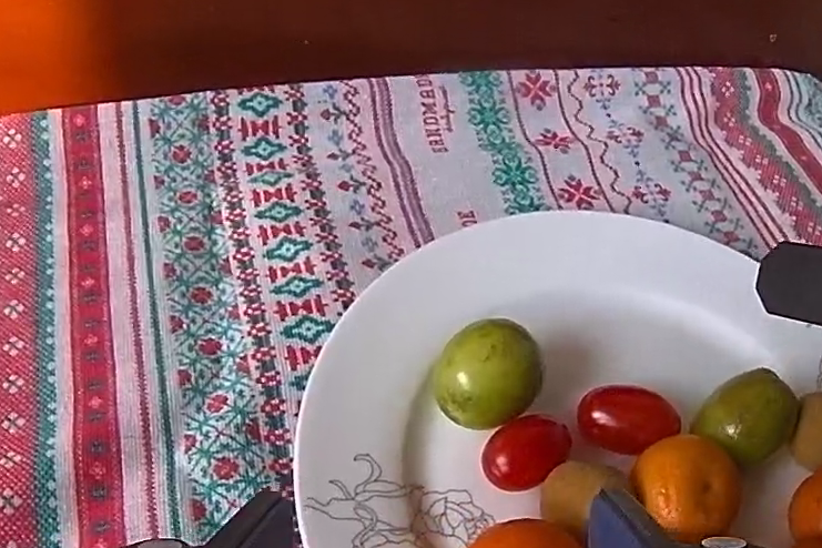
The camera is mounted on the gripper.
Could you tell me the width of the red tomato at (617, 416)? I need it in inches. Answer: 0.8 inches.
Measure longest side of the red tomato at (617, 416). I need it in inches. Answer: 1.2 inches.
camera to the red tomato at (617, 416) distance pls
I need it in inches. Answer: 9.3 inches.
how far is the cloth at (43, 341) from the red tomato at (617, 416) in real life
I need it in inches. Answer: 7.1 inches.
